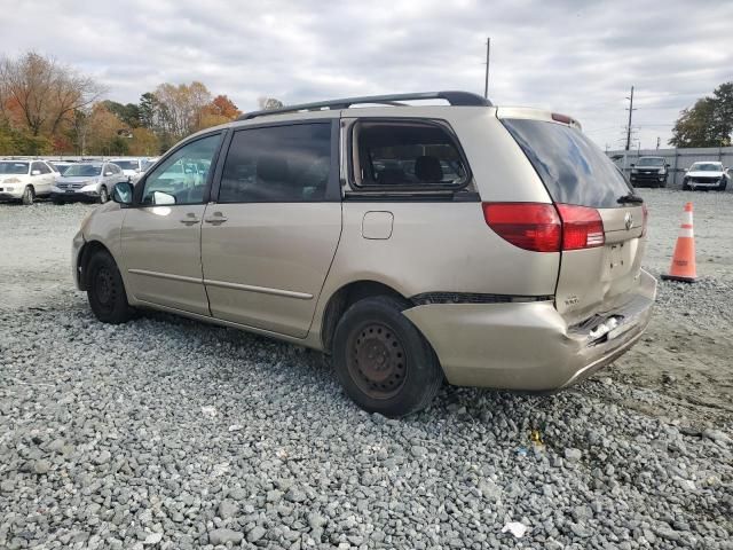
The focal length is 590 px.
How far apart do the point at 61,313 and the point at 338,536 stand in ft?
14.4

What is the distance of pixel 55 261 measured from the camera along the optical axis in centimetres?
901

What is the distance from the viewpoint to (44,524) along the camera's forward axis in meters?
2.51

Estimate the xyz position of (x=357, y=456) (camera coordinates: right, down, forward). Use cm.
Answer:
(-4, 94, 307)

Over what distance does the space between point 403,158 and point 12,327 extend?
12.9 feet

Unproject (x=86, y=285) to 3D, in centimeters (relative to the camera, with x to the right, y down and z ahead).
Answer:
(-260, 10, 549)

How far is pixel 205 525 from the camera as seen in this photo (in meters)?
2.52

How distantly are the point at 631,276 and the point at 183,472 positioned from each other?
2.81 m

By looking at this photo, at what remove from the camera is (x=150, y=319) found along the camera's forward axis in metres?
5.50

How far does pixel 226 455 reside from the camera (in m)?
3.07

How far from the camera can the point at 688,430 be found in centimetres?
336

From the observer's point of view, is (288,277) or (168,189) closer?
(288,277)

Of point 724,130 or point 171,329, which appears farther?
point 724,130

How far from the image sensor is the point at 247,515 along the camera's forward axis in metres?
2.59

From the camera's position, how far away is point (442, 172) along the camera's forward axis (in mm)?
3301

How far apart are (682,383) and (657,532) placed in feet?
6.20

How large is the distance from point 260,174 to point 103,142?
2551 inches

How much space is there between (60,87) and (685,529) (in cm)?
6707

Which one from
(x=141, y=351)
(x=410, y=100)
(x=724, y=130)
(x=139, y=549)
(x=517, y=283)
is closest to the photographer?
(x=139, y=549)

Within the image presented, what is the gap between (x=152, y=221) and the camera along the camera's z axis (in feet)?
15.5

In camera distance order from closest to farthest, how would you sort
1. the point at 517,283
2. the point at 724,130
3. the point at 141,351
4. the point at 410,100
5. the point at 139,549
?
the point at 139,549 < the point at 517,283 < the point at 410,100 < the point at 141,351 < the point at 724,130

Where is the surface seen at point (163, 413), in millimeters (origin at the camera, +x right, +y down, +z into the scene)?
(-1215, 825, 3529)
